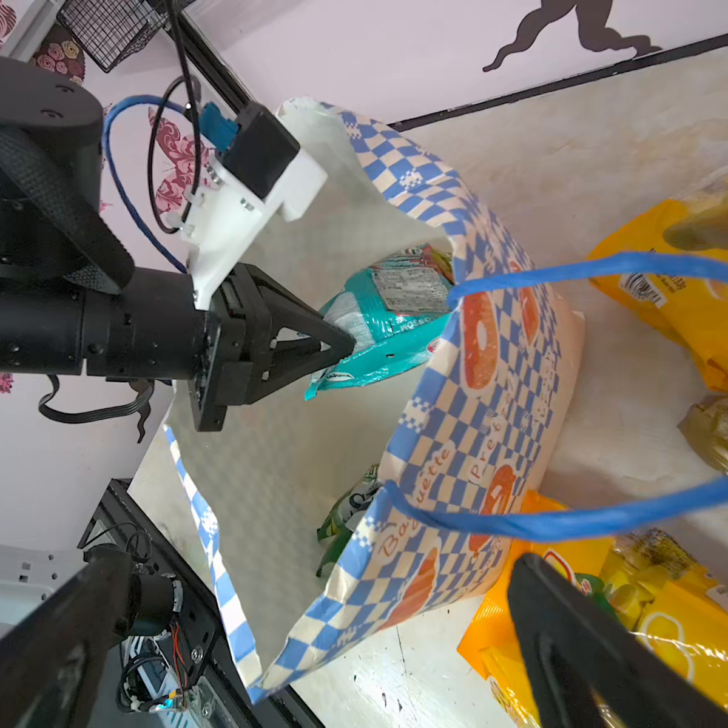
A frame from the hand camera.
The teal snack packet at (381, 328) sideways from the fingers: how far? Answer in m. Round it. 0.05 right
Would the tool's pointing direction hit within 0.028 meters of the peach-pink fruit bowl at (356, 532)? Can't see any peach-pink fruit bowl.
